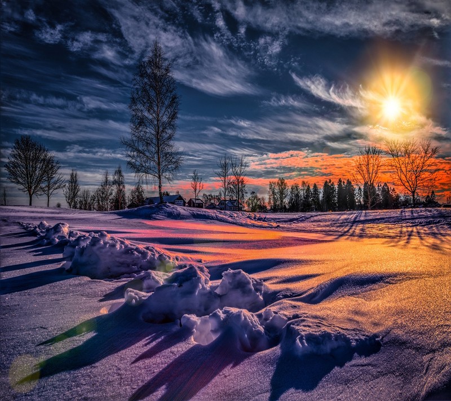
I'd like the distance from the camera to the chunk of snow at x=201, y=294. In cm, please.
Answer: 248.7 centimeters
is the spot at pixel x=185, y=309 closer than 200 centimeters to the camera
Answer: no
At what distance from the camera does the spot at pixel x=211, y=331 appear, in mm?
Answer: 2033 millimeters
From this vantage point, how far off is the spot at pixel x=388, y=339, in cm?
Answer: 188.6 centimeters
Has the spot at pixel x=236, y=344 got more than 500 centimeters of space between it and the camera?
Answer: no
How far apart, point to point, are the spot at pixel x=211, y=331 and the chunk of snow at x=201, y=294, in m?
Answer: 0.480 meters
